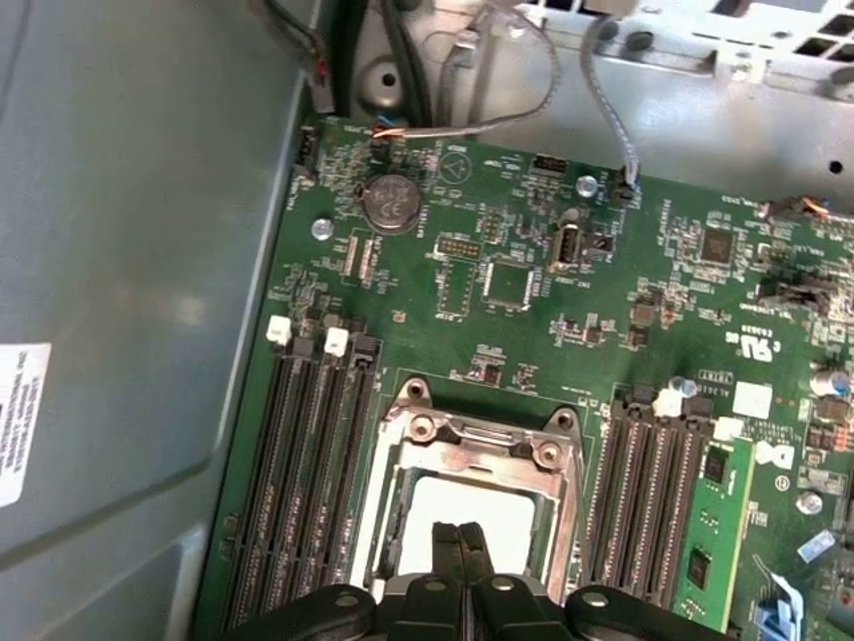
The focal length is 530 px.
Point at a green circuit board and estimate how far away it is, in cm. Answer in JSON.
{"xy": [531, 297], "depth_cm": 19.6}
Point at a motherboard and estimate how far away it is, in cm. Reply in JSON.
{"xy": [553, 350], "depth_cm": 19.4}
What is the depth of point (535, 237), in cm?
19.7
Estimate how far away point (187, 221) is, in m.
0.138
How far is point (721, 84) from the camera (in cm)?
21.3
